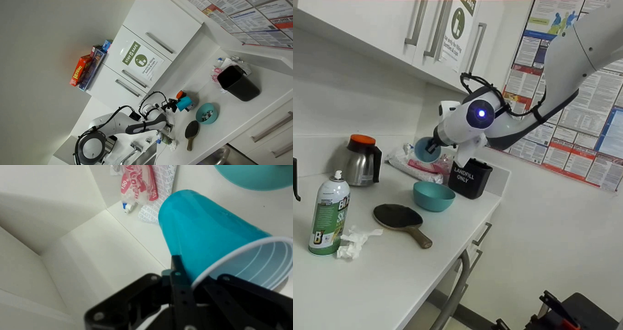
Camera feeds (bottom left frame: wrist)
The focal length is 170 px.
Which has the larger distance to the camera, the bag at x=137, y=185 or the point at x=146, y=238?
The point at x=146, y=238
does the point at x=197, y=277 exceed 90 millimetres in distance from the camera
Yes
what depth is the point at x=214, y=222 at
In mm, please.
Approximately 133 millimetres
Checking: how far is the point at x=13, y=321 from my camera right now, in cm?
Approximately 29.0 centimetres
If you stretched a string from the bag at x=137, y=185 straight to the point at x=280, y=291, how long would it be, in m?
Approximately 0.457 metres
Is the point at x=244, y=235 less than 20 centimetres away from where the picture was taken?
Yes
